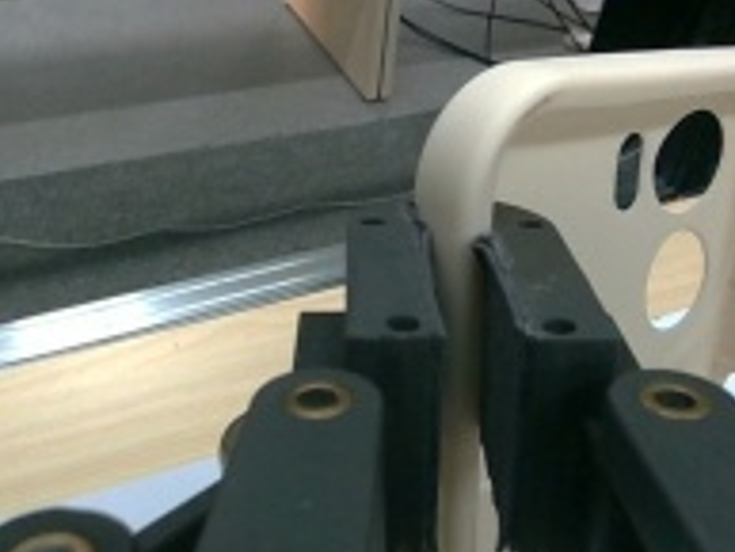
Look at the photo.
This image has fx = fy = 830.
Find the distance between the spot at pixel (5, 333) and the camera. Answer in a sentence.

The photo places the spot at pixel (5, 333) at a depth of 130 cm.

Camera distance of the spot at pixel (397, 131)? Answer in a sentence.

Looking through the camera, the spot at pixel (397, 131) is about 178 cm away.

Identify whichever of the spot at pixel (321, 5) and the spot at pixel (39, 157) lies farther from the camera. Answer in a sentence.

Given the spot at pixel (321, 5) and the spot at pixel (39, 157), the farther one from the lens is the spot at pixel (321, 5).

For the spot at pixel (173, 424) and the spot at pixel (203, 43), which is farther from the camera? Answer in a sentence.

In this photo, of the spot at pixel (173, 424) and the spot at pixel (203, 43), the more distant one is the spot at pixel (203, 43).

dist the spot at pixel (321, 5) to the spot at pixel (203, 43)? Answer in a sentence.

Between the spot at pixel (321, 5) and the spot at pixel (203, 43), the distance is 31 cm.

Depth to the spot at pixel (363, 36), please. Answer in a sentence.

Looking through the camera, the spot at pixel (363, 36) is about 180 cm away.

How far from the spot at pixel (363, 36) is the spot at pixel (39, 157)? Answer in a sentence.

Between the spot at pixel (39, 157) and the spot at pixel (363, 36), the distance is 73 cm.

